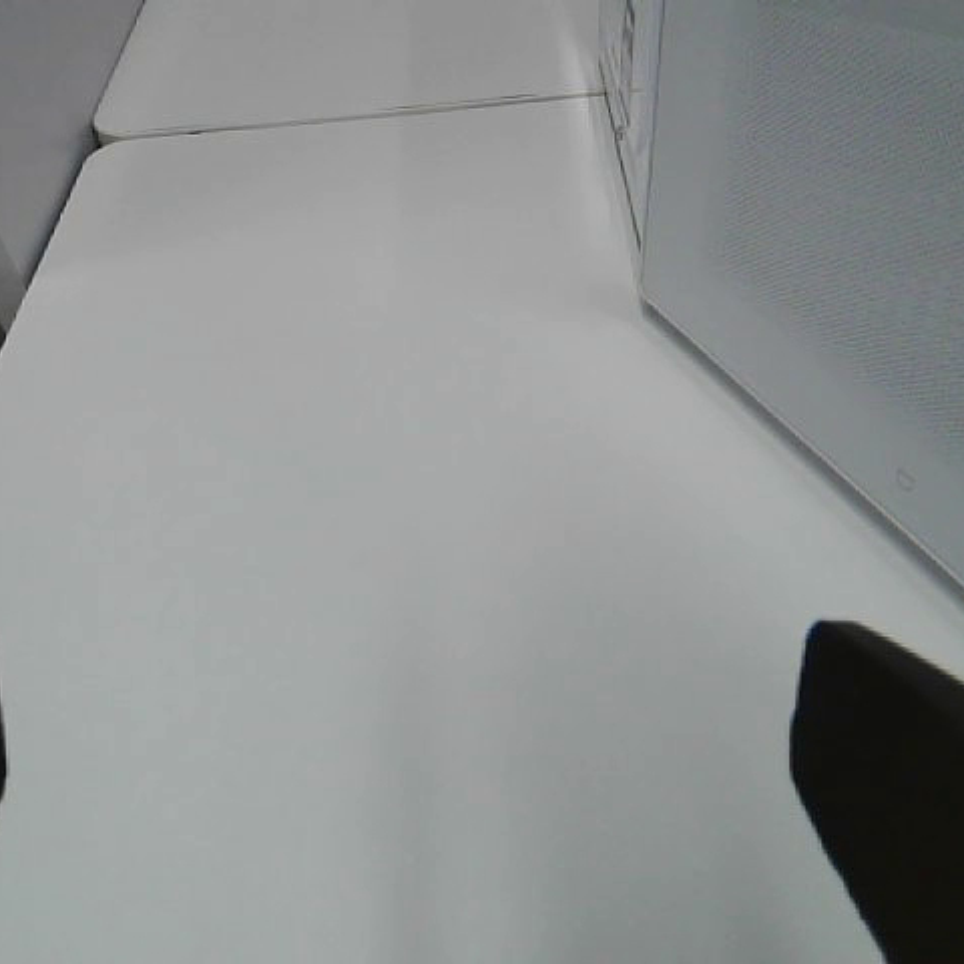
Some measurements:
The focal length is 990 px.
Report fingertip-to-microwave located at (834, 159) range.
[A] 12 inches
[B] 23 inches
A
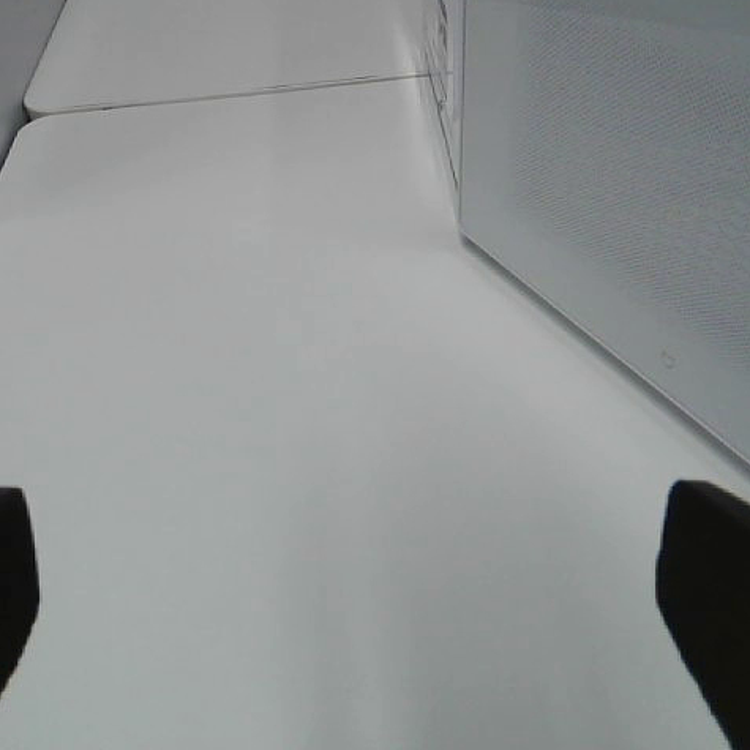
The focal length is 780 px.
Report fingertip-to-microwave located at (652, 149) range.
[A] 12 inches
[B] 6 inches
A
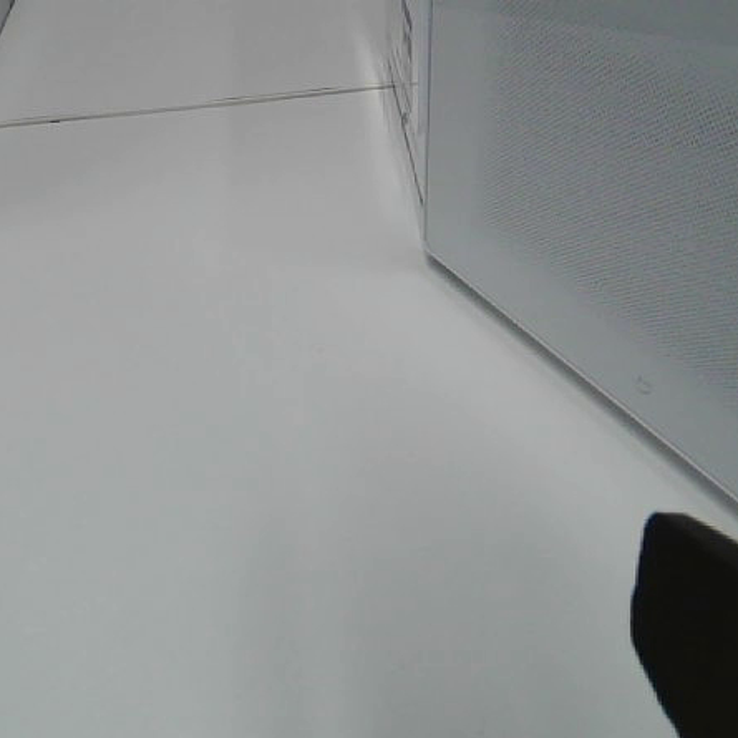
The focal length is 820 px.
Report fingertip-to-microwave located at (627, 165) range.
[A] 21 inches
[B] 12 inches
B
